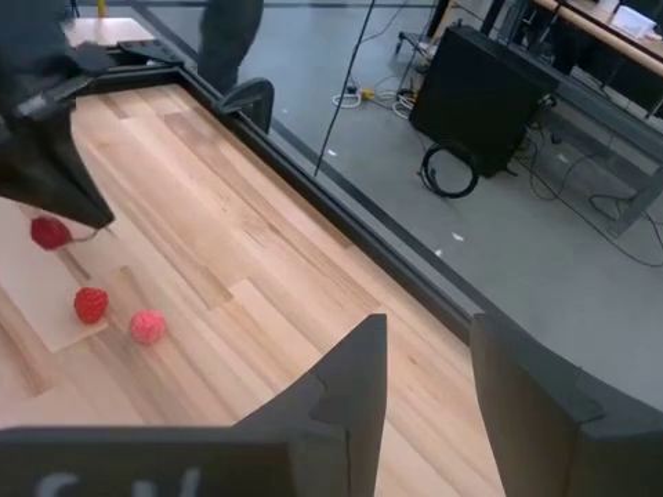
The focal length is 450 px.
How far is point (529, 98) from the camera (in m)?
2.15
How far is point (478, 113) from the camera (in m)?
2.32
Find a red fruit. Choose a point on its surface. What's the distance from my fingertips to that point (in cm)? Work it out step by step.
Where the fingertips would meet: pixel (436, 326), depth ≈ 10.9 cm
Red fruit: pixel (90, 298), depth ≈ 34.4 cm
Ahead = object depth − fingertip depth = 34.4 − 10.9 = 23.5 cm
Right of the fingertips ≈ -24.6 cm
Down from the fingertips ≈ 1.9 cm
Straight-line distance = √(ahead² + right² + down²) = √(23.5² + (-24.6)² + 1.9²) = 34.1 cm
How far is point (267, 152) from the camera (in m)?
0.56
